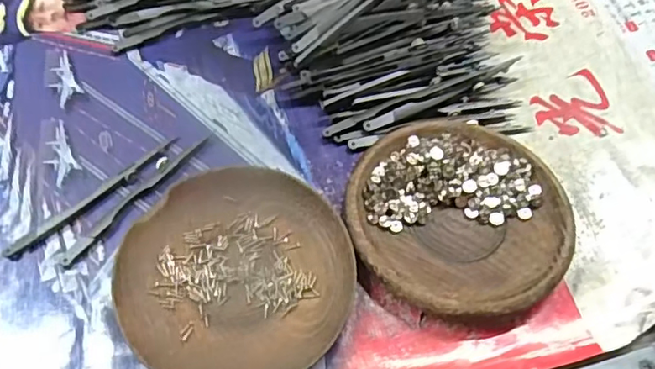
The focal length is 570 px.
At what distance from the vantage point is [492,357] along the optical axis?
10.71 inches

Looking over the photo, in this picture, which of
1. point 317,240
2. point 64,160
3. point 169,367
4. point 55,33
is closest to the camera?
point 169,367

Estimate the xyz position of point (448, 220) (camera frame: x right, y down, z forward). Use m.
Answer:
(0.065, 0.019, 0.307)

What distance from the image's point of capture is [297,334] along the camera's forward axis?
10.72 inches

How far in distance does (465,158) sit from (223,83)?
155 millimetres

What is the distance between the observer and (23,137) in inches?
13.11

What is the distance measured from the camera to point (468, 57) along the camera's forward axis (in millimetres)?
350

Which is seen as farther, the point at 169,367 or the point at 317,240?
the point at 317,240

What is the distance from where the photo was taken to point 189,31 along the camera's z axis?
14.88 inches

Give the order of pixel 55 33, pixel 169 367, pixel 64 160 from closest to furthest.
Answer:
pixel 169 367 → pixel 64 160 → pixel 55 33

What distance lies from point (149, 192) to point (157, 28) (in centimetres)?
12.0

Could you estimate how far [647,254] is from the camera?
301 mm

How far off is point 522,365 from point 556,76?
0.189 metres

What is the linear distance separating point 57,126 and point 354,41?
0.183 meters

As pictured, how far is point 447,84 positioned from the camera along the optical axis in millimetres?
341

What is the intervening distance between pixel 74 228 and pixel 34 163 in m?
0.051

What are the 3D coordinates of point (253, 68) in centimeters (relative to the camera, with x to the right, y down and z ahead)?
(-4.7, -7.3, 36.4)

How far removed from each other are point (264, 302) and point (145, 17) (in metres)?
0.211

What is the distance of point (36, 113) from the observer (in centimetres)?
34.1

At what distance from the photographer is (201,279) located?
0.287m

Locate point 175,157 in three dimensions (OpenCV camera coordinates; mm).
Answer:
(-86, -15, 326)

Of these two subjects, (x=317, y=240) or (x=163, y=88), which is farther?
(x=163, y=88)
